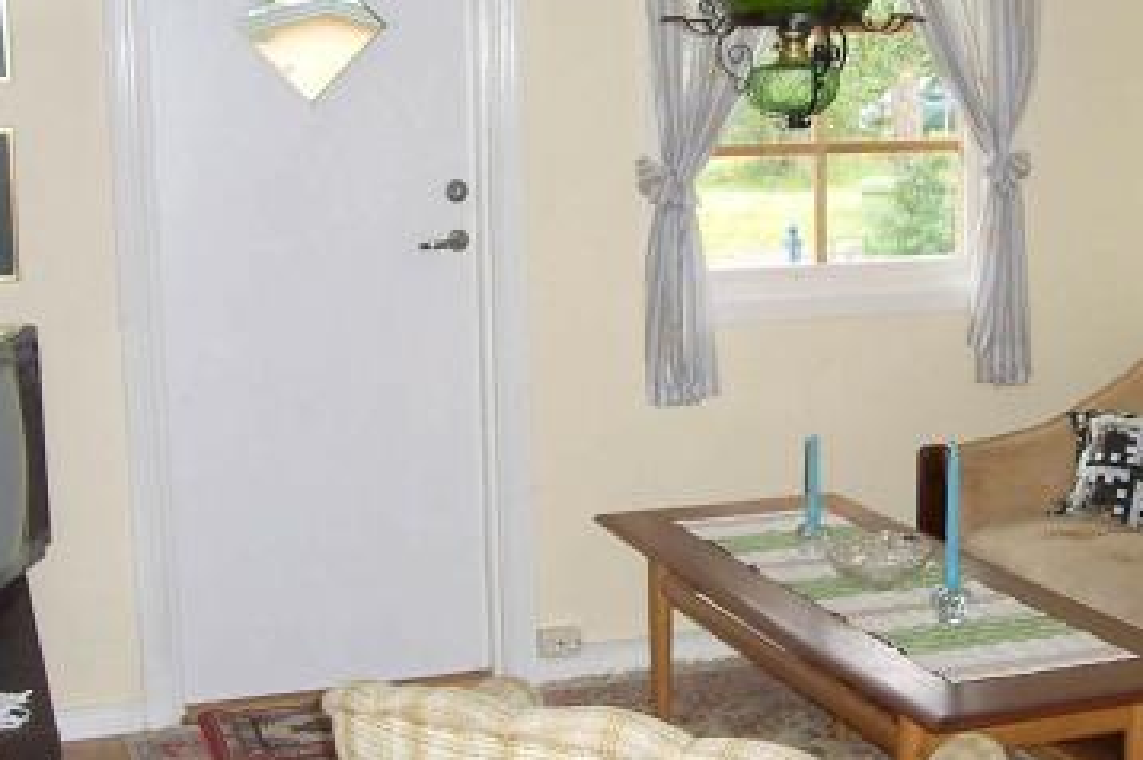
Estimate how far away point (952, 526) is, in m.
4.012
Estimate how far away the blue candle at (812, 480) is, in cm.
452.0
